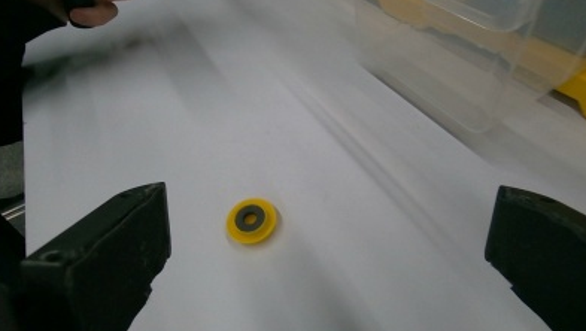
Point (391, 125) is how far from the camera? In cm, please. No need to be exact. roughly 22 centimeters
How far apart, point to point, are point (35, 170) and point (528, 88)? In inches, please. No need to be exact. roughly 13 inches
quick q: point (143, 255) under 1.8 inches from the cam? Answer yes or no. no
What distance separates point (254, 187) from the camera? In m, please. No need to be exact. roughly 0.21 meters
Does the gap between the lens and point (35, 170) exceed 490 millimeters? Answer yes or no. no
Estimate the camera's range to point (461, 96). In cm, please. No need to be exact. roughly 17 centimeters
